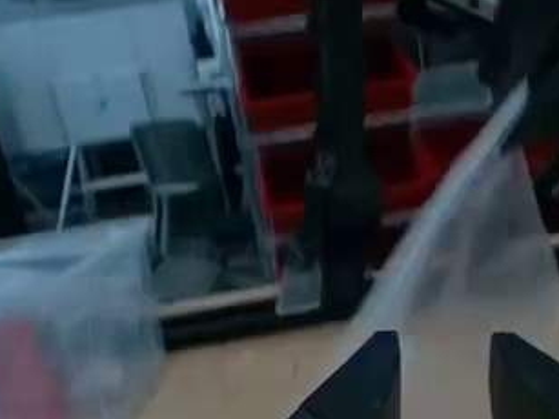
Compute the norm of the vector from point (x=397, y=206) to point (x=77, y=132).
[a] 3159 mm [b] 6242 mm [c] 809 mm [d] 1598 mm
[a]
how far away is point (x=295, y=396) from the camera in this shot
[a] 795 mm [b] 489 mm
[b]
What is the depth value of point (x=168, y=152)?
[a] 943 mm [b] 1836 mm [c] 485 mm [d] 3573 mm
[d]
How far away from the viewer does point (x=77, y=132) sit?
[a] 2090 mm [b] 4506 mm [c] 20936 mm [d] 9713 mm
[b]
